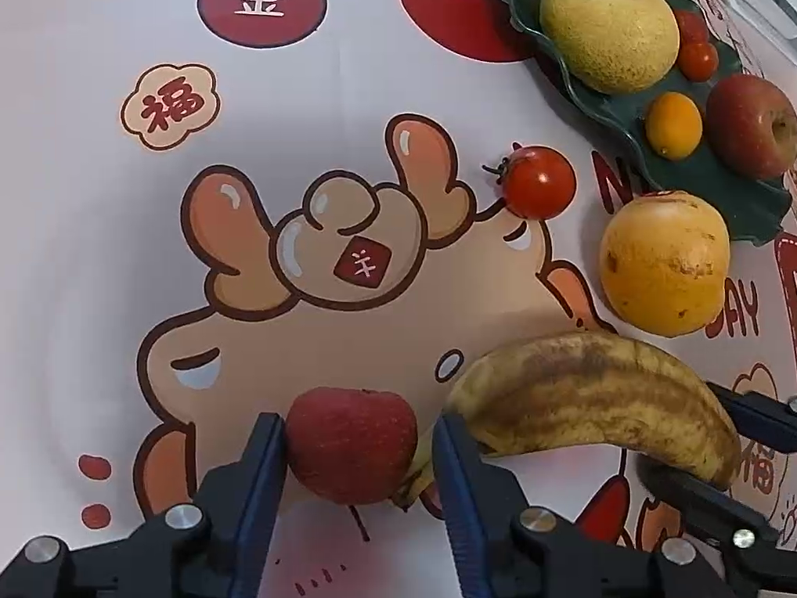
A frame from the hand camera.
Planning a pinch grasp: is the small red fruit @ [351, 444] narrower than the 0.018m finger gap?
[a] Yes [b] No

b

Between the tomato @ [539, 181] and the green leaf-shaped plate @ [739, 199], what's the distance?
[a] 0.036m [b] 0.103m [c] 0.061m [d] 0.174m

d

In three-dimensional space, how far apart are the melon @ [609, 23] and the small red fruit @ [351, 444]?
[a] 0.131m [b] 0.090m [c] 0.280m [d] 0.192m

d

